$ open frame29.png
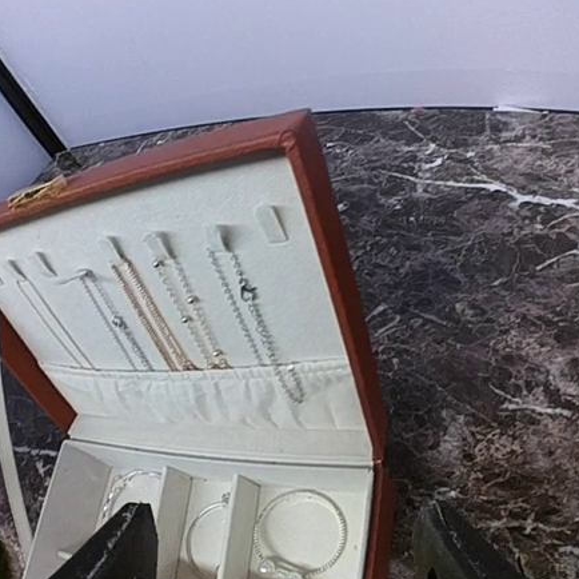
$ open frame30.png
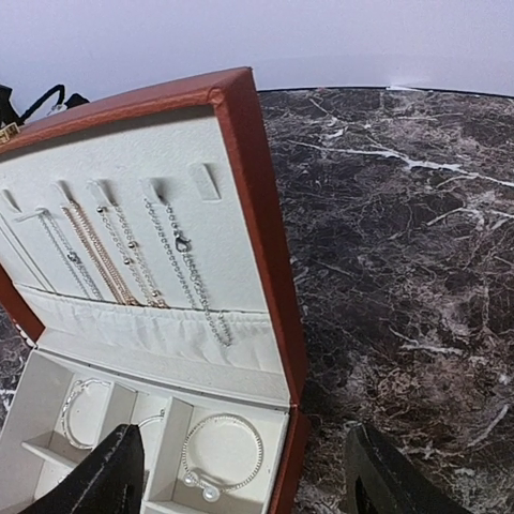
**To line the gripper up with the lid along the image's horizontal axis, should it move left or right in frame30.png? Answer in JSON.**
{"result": "left"}

